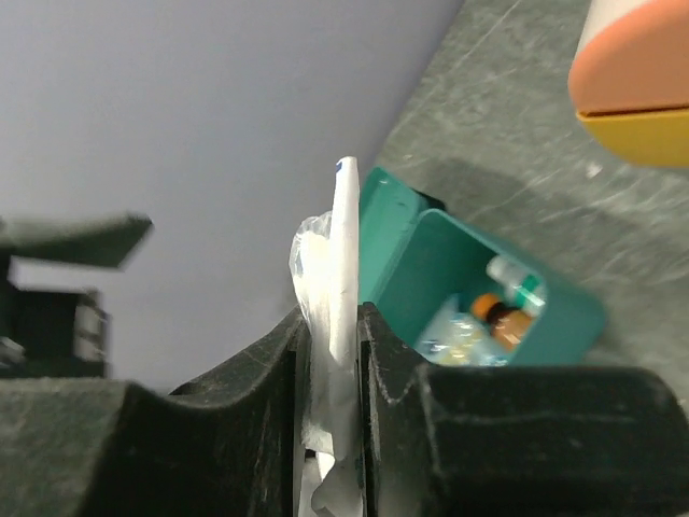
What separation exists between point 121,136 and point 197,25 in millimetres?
169

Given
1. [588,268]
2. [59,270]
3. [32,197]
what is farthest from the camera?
[59,270]

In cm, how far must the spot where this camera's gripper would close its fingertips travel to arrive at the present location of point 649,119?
19.9

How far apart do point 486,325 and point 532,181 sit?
0.166 metres

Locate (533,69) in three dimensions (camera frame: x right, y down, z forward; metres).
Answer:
(0.210, -0.215, 0.487)

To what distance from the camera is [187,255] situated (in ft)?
2.222

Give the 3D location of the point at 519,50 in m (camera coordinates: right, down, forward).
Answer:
(0.202, -0.248, 0.507)

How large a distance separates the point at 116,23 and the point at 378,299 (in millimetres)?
425

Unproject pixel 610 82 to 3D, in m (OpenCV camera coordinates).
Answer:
(0.128, -0.086, 0.207)

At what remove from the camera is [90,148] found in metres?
0.531

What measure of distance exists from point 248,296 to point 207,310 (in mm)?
75

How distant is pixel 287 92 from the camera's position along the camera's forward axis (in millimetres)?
595

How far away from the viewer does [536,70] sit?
1.587 feet

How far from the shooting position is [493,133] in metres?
0.515

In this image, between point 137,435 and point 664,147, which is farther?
point 664,147

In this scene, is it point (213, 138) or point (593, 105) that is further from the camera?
point (213, 138)

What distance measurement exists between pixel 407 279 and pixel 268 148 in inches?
12.62

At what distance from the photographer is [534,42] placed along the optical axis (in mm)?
492

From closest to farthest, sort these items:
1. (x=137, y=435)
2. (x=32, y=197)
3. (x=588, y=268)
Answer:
(x=137, y=435) < (x=588, y=268) < (x=32, y=197)

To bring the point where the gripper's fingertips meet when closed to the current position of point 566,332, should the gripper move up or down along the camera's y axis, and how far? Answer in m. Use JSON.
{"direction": "down", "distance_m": 0.045}

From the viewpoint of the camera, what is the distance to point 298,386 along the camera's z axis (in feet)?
0.326

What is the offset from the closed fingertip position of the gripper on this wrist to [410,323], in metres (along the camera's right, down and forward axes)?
(0.068, 0.060, 0.327)

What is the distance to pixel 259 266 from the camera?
2.456 ft

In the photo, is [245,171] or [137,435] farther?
[245,171]

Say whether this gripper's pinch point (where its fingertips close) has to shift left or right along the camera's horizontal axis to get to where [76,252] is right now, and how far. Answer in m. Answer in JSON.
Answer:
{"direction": "left", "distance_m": 0.144}

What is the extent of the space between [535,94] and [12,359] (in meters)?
0.524

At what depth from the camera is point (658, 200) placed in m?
0.363
